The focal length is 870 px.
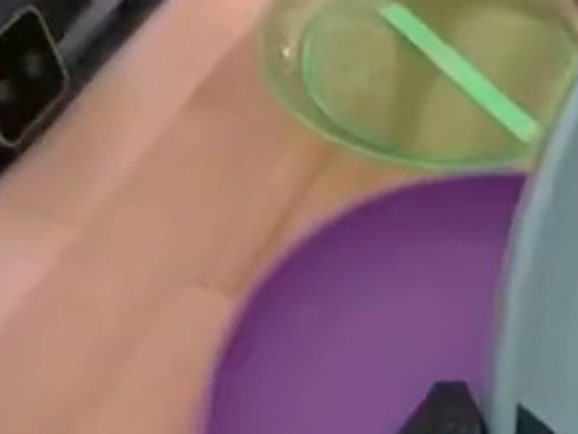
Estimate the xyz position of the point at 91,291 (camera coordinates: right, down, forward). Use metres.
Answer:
(-0.068, 0.027, 0.310)

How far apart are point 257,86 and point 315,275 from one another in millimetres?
115

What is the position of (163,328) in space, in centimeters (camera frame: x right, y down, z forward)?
(-4.2, 3.8, 29.8)

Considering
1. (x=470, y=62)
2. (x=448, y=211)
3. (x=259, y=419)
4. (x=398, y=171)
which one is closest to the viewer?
(x=259, y=419)

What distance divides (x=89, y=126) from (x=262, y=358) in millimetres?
141

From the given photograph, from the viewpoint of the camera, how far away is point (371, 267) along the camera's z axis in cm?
29.2

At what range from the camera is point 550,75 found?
365 millimetres

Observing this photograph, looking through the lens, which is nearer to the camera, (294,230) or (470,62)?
(294,230)

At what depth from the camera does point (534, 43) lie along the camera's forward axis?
0.38 metres

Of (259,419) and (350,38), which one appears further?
(350,38)

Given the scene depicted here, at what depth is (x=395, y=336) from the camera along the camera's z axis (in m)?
0.28

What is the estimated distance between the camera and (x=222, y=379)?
0.846 ft

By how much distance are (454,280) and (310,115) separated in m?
0.10

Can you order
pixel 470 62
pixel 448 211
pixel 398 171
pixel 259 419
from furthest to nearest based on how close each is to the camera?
pixel 470 62 > pixel 398 171 > pixel 448 211 > pixel 259 419

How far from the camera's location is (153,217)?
0.33m

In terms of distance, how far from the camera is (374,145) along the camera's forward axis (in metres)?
0.34

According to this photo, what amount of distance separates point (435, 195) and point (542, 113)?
8.2cm

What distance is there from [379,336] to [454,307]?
0.03m

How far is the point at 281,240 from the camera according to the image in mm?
320

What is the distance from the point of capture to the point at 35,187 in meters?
0.34

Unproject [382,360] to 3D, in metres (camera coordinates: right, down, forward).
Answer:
(0.031, 0.046, 0.275)

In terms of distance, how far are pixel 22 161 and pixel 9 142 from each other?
12 mm

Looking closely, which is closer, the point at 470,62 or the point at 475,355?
the point at 475,355
